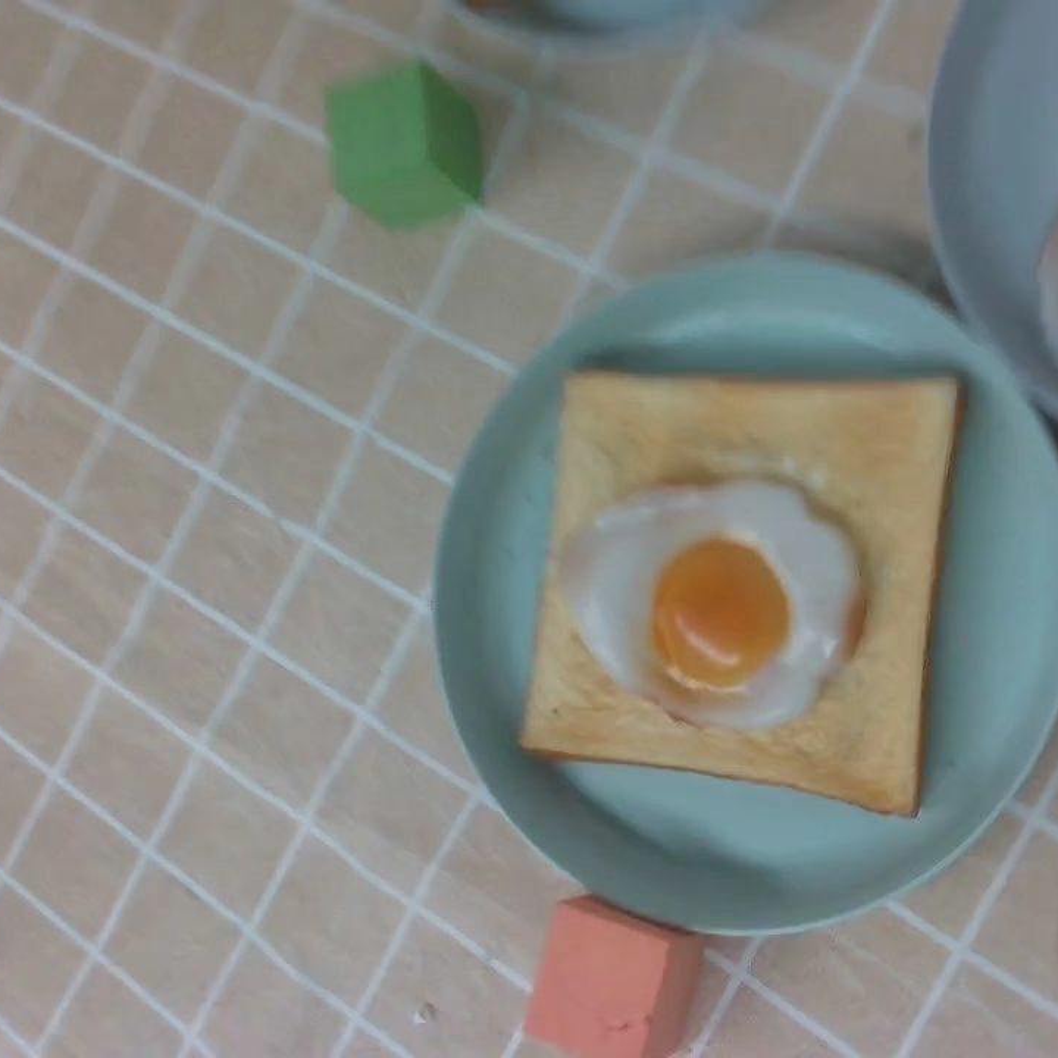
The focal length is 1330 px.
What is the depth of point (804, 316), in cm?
38.4
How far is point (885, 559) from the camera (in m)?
0.358
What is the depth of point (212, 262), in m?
0.474
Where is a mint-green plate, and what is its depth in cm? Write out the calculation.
Pixel: (723, 857)
Endpoints: (674, 275), (843, 915)
Size in pixels = sqrt((843 - 674)^2 + (915 - 275)^2) = 662 px
Real size: about 18.6 cm
Distance = focal length * real size / size in pixels = 1330 * 18.6 / 662 = 37.4 cm
